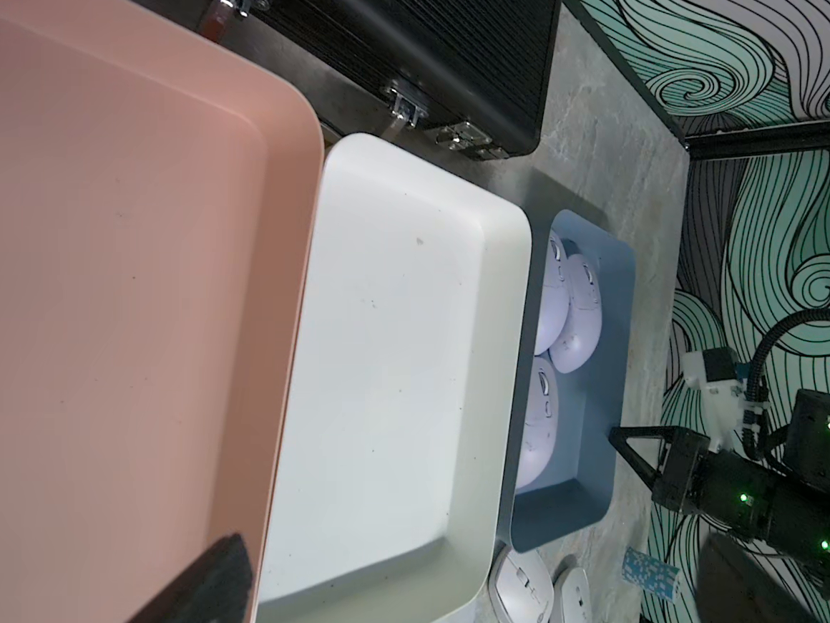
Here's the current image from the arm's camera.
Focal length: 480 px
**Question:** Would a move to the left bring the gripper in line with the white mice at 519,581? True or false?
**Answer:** false

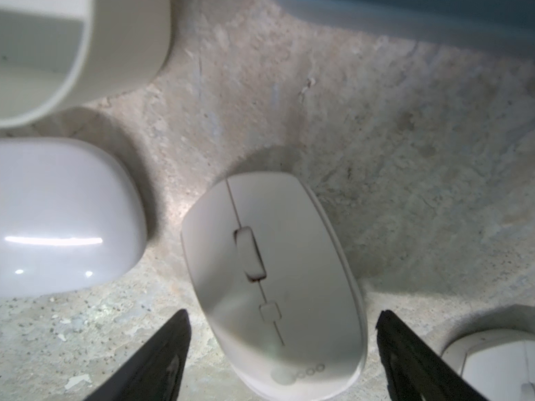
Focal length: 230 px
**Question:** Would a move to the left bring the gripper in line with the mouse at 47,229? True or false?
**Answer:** true

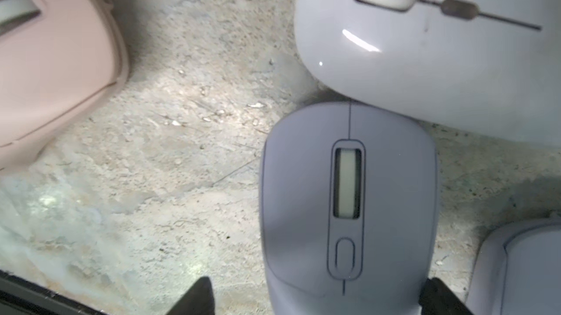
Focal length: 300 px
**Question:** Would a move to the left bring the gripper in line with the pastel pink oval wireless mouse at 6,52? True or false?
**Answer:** true

